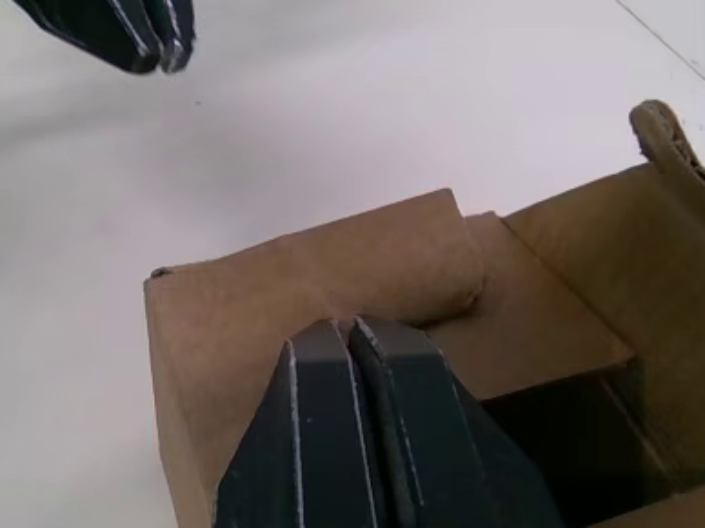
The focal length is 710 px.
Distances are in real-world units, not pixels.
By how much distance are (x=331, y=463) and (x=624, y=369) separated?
0.193 ft

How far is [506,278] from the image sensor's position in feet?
0.398

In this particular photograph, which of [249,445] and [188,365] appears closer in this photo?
[249,445]

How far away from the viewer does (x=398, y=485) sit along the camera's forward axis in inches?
2.48

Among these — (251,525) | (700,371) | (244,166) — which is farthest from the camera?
(244,166)

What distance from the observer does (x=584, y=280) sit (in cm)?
11.1

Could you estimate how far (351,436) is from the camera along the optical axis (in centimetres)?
6.8

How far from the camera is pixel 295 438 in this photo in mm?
67

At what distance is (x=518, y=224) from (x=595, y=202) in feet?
0.053

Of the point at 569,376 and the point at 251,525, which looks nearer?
the point at 251,525

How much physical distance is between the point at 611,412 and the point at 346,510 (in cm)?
6.6

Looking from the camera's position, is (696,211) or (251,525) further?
(696,211)

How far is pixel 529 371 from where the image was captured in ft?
0.378

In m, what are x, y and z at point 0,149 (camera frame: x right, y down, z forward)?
(-0.108, -0.036, 0.212)

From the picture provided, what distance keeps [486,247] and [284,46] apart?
6.44 inches

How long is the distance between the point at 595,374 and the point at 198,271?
6.5 centimetres

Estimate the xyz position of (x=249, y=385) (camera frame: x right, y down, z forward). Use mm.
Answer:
(-15, 18, 101)

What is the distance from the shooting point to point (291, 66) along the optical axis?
256mm

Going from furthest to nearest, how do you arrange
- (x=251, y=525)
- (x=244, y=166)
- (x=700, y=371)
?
1. (x=244, y=166)
2. (x=700, y=371)
3. (x=251, y=525)

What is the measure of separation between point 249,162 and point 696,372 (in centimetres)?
15.4

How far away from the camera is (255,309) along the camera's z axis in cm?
11.0

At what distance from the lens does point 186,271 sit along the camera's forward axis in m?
0.118

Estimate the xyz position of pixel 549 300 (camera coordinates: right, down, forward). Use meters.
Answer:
(0.031, 0.006, 0.116)
